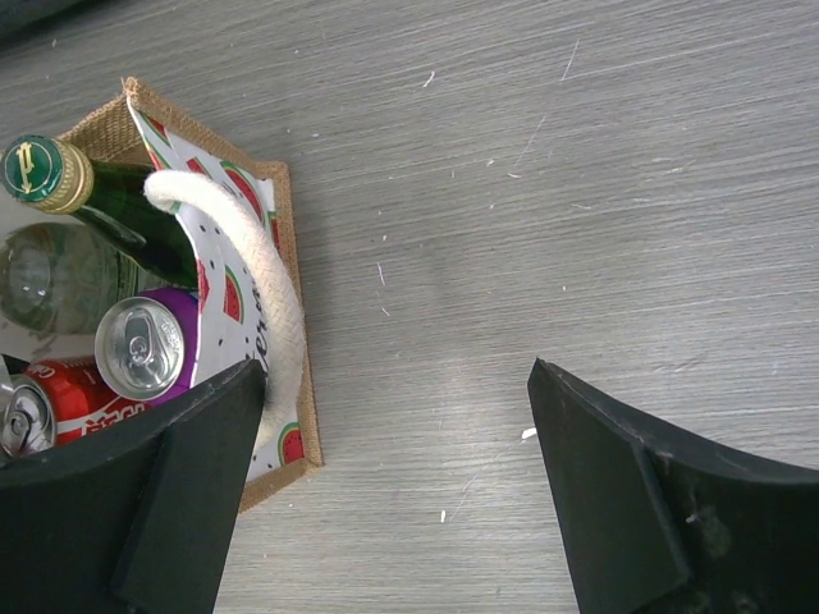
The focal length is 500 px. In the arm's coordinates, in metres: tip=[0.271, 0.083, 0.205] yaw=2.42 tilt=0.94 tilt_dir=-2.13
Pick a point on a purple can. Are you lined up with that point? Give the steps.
Purple can: pixel (143, 348)
Where the gripper would land if lowered straight down: (463, 352)
Error right in the picture ≈ -0.153 m
Error up in the picture ≈ 0.006 m
Picture right, in the arm's axes = (cos(yaw), sin(yaw)) = (cos(2.42), sin(2.42)) = (-0.751, 0.661)
Picture up, in the arm's axes = (-sin(yaw), cos(yaw)) = (-0.661, -0.751)
Move = error right × picture right + error up × picture up = -0.153 × (-0.751, 0.661) + 0.006 × (-0.661, -0.751) = (0.111, -0.106) m
Target = tip + move = (0.271, 0.083) + (0.111, -0.106) = (0.382, -0.023) m
Length of the move = √(0.111² + (-0.106)²) = 0.153 m
Lined up (within 0.02 m)? 0.153 ≥ 0.02, so no
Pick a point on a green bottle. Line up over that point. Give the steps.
Green bottle: pixel (51, 173)
Where the gripper would land if lowered straight down: (463, 352)
Error right in the picture ≈ -0.132 m
Error up in the picture ≈ 0.072 m
Picture right, in the arm's axes = (cos(yaw), sin(yaw)) = (cos(2.42), sin(2.42)) = (-0.751, 0.661)
Picture up, in the arm's axes = (-sin(yaw), cos(yaw)) = (-0.661, -0.751)
Move = error right × picture right + error up × picture up = -0.132 × (-0.751, 0.661) + 0.072 × (-0.661, -0.751) = (0.052, -0.141) m
Target = tip + move = (0.271, 0.083) + (0.052, -0.141) = (0.323, -0.058) m
Length of the move = √(0.052² + (-0.141)²) = 0.150 m
Lined up already (within 0.02 m)? 0.150 ≥ 0.02, so no
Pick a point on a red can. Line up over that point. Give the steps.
Red can: pixel (77, 399)
Where the gripper would land if lowered straight down: (463, 352)
Error right in the picture ≈ -0.193 m
Error up in the picture ≈ -0.022 m
Picture right, in the arm's axes = (cos(yaw), sin(yaw)) = (cos(2.42), sin(2.42)) = (-0.751, 0.661)
Picture up, in the arm's axes = (-sin(yaw), cos(yaw)) = (-0.661, -0.751)
Move = error right × picture right + error up × picture up = -0.193 × (-0.751, 0.661) + (-0.022) × (-0.661, -0.751) = (0.159, -0.111) m
Target = tip + move = (0.271, 0.083) + (0.159, -0.111) = (0.430, -0.028) m
Length of the move = √(0.159² + (-0.111)²) = 0.194 m
Lined up already (within 0.02 m)? 0.194 ≥ 0.02, so no
